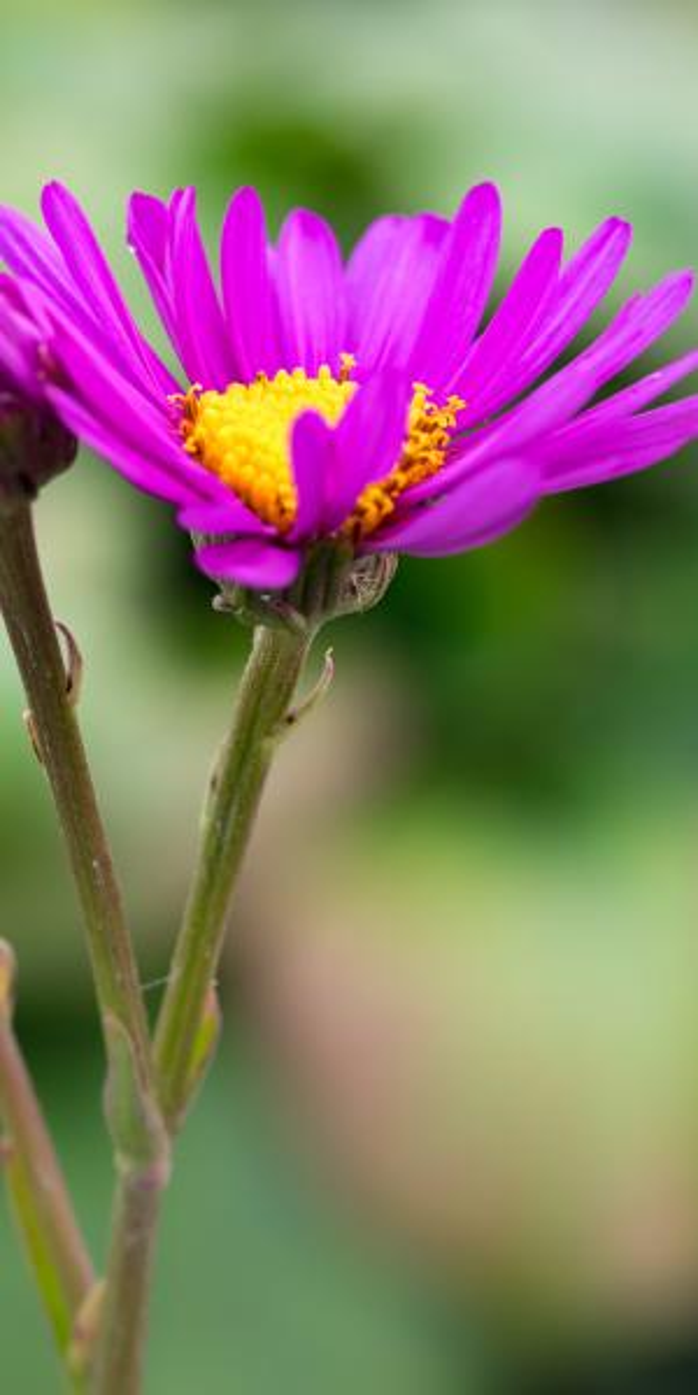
What is the longest measurement of the green stem at <222, 859>?
2.5 centimeters
Quick one: depth of the magenta petal at <98, 282>?
13.7 centimeters
From the magenta petal at <98, 282>, how far is the green stem at <222, 859>?
2.9 centimeters
The flower disc floret at <266, 442>, length end to end?
1.3 centimeters
need width of the green stem at <222, 859>
0.2 centimeters
please estimate depth for the flower disc floret at <266, 442>
14.1 centimeters
how far away is the green stem at <222, 859> from the camera in this shot
14.2 centimeters
